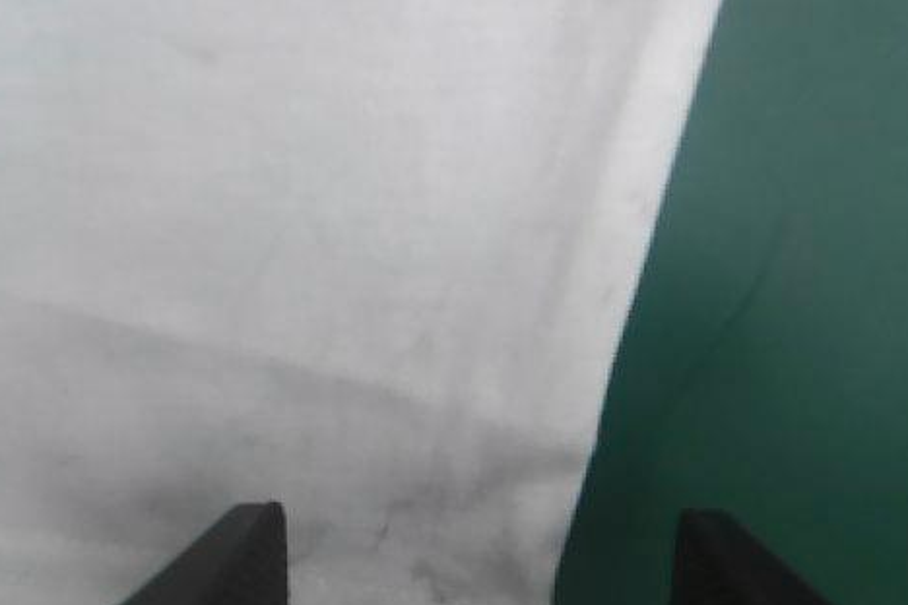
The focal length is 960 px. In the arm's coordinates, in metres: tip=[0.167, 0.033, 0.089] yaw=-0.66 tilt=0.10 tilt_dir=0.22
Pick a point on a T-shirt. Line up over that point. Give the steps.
T-shirt: pixel (280, 194)
Spot straight below the gripper: (472, 517)
Error right in the picture ~ -0.026 m
Error up in the picture ~ 0.046 m
Picture right, in the arm's axes = (cos(yaw), sin(yaw)) = (cos(-0.66), sin(-0.66)) = (0.790, -0.613)
Picture up, in the arm's axes = (-sin(yaw), cos(yaw)) = (0.613, 0.790)
Move = error right * picture right + error up * picture up = -0.026 * (0.790, -0.613) + 0.046 * (0.613, 0.790) = (0.008, 0.052) m
New position = tip + move = (0.167, 0.033) + (0.008, 0.052) = (0.175, 0.085) m
Length of the move = sqrt(0.008**2 + 0.052**2) = 0.053 m
Lined up before the move (within 0.02 m)? 0.053 >= 0.02, so no
